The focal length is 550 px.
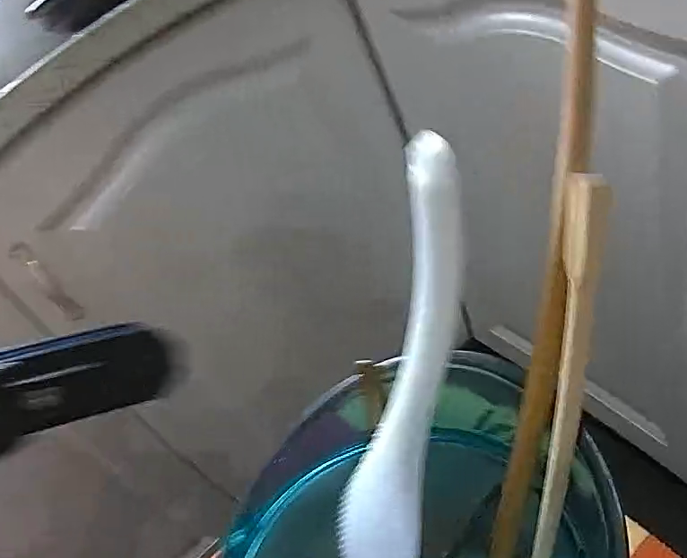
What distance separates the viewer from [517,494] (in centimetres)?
12.0

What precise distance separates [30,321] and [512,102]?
1.669 ft

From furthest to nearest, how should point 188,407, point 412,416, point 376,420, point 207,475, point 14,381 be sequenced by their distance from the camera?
point 207,475 → point 188,407 → point 376,420 → point 412,416 → point 14,381

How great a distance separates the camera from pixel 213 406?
0.670m

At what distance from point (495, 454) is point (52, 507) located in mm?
622

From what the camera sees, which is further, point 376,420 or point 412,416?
point 376,420

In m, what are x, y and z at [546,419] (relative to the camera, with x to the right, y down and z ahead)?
(0.047, 0.031, 0.118)

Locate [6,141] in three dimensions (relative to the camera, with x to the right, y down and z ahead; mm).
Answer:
(-287, -141, 413)

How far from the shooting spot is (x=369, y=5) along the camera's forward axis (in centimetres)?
55.5

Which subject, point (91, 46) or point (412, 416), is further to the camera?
point (91, 46)

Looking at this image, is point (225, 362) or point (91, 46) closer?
point (91, 46)

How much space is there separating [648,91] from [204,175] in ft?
1.372

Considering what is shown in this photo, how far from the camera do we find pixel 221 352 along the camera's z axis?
0.653 meters

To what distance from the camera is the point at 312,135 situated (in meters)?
0.618

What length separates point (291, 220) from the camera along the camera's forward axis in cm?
64.6

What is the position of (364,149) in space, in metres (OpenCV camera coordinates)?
(0.024, -0.161, 0.667)

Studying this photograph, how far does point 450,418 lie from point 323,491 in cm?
5.0

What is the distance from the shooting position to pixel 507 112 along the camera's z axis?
512 mm

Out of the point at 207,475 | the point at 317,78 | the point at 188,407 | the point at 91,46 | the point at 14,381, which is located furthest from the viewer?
the point at 207,475

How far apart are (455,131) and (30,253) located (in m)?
0.455

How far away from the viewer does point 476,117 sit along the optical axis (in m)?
0.555

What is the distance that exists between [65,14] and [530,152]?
0.662m

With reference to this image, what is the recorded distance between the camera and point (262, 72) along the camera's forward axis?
1.816 ft
